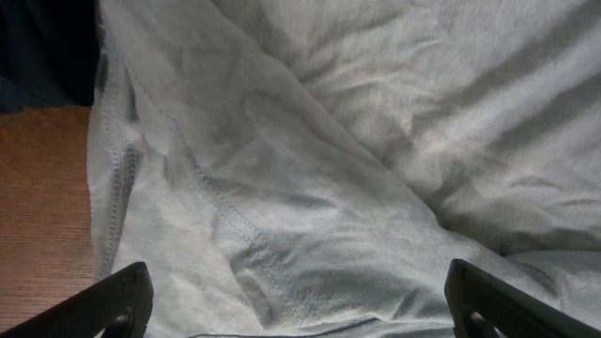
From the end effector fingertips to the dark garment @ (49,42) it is 11cm.
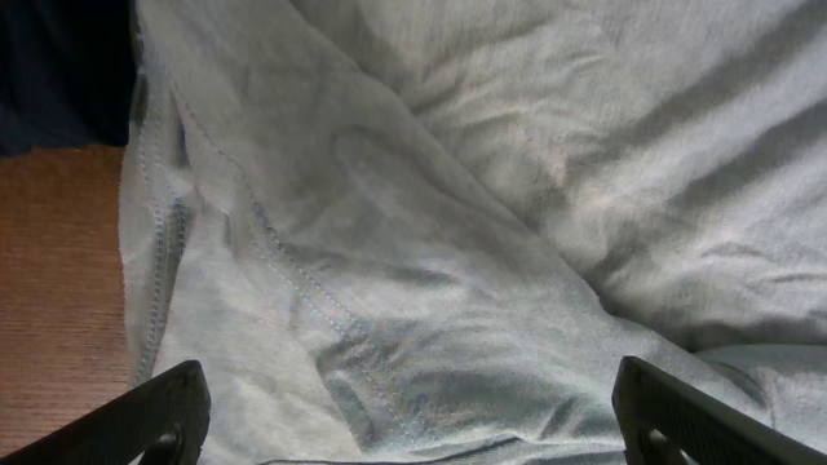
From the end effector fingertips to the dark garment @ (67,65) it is 11cm.
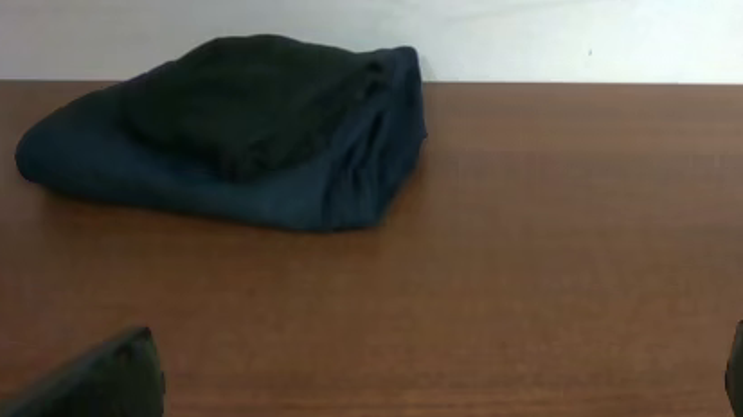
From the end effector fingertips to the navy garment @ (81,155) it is 41cm.
